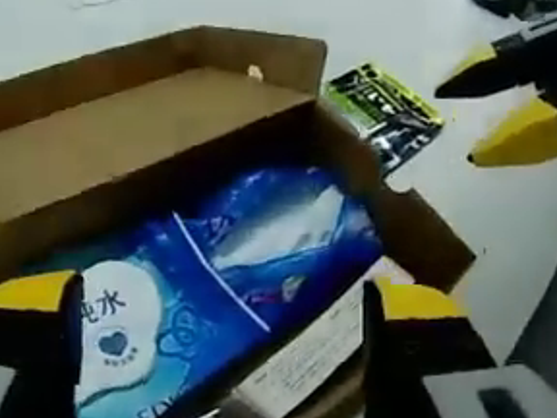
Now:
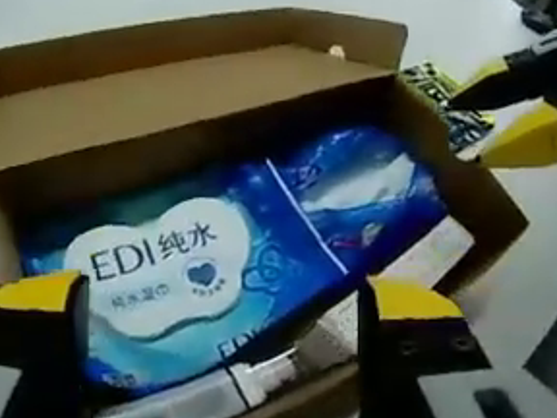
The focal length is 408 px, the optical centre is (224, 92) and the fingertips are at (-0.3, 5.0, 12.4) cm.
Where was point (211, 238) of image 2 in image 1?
[121, 306]
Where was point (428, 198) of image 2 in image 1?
[360, 237]
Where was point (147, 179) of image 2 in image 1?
[54, 245]
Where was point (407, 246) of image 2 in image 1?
[335, 295]
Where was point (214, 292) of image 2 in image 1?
[127, 362]
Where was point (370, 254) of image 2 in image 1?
[292, 309]
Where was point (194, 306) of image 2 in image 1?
[108, 377]
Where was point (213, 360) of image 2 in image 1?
out of view
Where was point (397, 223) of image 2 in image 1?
[321, 273]
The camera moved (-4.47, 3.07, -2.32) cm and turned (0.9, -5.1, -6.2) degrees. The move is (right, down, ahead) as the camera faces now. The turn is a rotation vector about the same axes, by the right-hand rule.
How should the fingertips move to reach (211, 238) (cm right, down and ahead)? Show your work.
Match in image 1: (121, 306)
Lens distortion: too large to triangulate
Depth by eye: about 22.6 cm
Right of the camera: about -0.7 cm
Down from the camera: about 8.5 cm
From the fingertips = (right, down, depth) - fingertips = (-0.7, 8.5, 22.6) - (-0.3, 5.0, 12.4) = (-0.4, 3.5, 10.2) cm
If I closed now, would that point be between the fingertips? no
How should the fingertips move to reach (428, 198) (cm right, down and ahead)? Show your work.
Match in image 1: (360, 237)
Lens distortion: large, but it mostly cancels out here
Without the rotation = (360, 237) rotated by (-0.9, 5.1, 6.2) degrees = (385, 266)
Disparity in y = 266 - 198 = 68 px
Pixels from centre = 266 - 92 = 174 px
Depth = (focal length * move down - pixels from centre * move ahead) / disparity = (408 * 3.07 - 174 * (-2.32)) / 68 = (1252.56 - (-403.68)) / 68 = 1656.24 / 68 = 24.4 cm
Right of the camera: about 13.8 cm
Down from the camera: about 7.1 cm
From the fingertips = (right, down, depth) - fingertips = (13.8, 7.1, 24.4) - (-0.3, 5.0, 12.4) = (14.1, 2.1, 12.0) cm
If I closed now, would that point be between the fingertips? no
